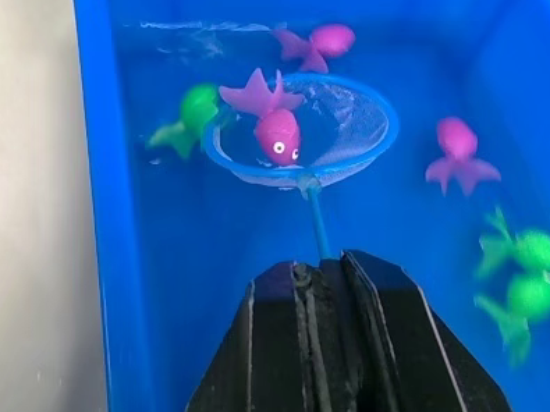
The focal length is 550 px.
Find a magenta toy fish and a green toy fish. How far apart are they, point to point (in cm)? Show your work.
Magenta toy fish: pixel (458, 139), depth ≈ 23.8 cm
Green toy fish: pixel (532, 292), depth ≈ 20.7 cm
Gap across the image ≈ 6.6 cm
Depth gap = 23.8 − 20.7 = 3.1 cm
Distance = √(gap across the image² + depth gap²) = √(6.6² + 3.1²) = 7.3 cm
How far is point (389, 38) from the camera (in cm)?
27.6
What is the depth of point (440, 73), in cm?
27.3
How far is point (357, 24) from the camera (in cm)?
26.7
